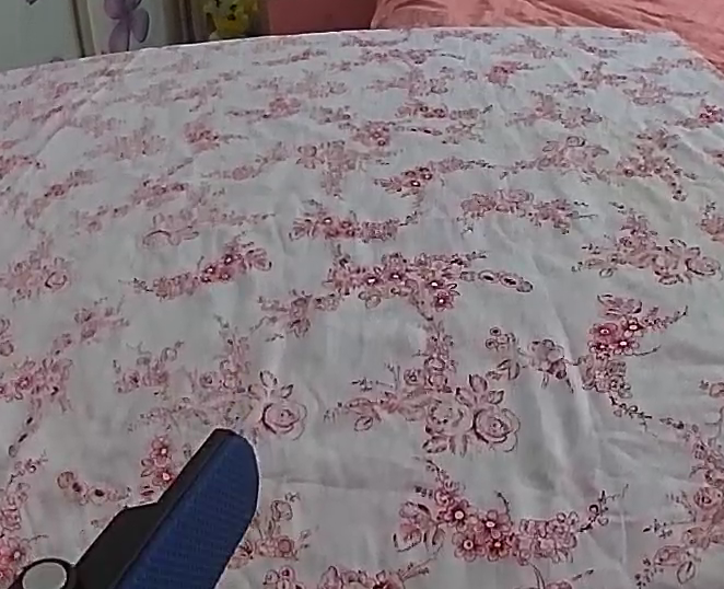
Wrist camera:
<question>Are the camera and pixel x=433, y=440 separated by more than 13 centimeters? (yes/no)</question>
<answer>yes</answer>
